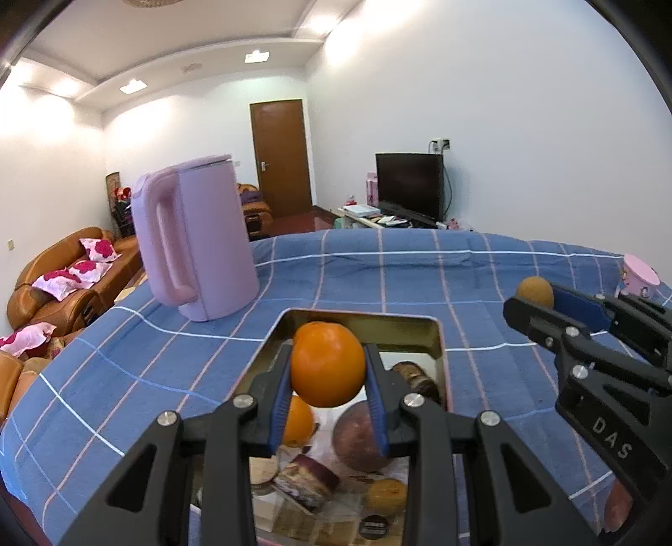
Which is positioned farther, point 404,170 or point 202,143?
point 202,143

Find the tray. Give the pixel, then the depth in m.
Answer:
[365,322], 0.237 m

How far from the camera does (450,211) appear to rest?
1547 millimetres

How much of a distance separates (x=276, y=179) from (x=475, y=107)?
3.468 metres

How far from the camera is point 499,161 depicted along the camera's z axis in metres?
1.048

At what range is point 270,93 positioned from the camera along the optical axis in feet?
10.697

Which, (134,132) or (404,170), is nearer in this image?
(404,170)

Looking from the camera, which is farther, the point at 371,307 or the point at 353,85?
the point at 353,85

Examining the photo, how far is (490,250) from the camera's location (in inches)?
13.51

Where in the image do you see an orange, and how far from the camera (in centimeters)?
(328,364), 9.8 centimeters

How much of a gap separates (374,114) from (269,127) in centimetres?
227.6

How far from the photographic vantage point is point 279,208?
4175 mm

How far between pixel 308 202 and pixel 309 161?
74.5 centimetres

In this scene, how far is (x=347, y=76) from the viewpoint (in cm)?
215.8

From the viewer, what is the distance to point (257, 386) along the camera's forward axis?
9.0cm

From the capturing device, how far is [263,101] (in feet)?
10.800

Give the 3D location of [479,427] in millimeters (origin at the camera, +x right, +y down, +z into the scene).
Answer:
(46, 43, 60)

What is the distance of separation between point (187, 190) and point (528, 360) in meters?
0.425

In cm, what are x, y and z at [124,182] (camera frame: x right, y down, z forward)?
(-332.0, -170.0, 292.3)
